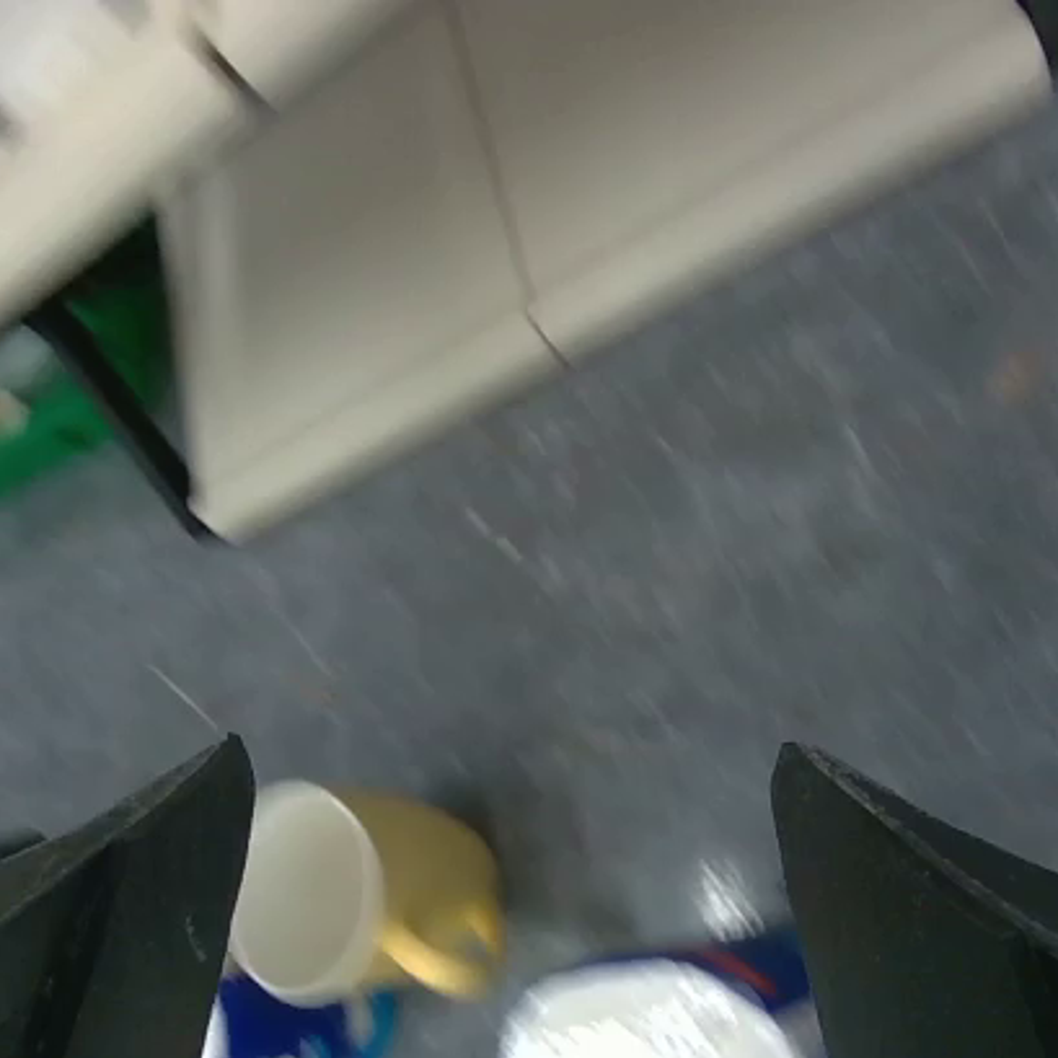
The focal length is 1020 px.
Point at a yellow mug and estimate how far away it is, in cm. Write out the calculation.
Pixel: (368, 891)
Edge pixels: (358, 993), (388, 796)
Apparent span = sqrt((388 - 358)^2 + (993 - 796)^2) = 199 px
True span ≈ 7.5 cm
Distance from the camera = focal length * true span / apparent span = 1020 * 7.5 / 199 = 38.4 cm
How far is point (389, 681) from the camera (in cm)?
51.4
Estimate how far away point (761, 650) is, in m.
0.42
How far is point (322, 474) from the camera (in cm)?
54.9
